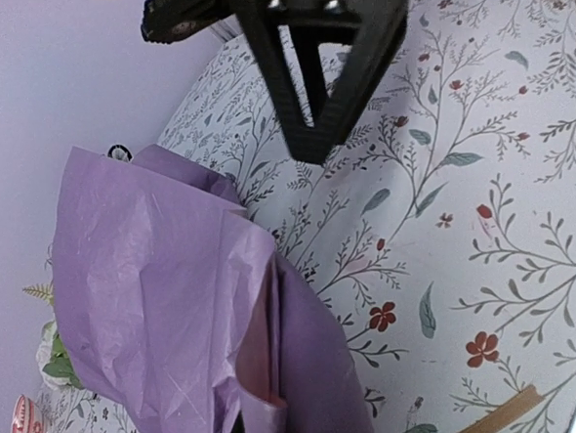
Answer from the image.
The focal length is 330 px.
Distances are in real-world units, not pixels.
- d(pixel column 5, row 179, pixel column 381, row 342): 657 mm
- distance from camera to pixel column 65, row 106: 525 mm
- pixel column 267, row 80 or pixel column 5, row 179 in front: pixel column 267, row 80
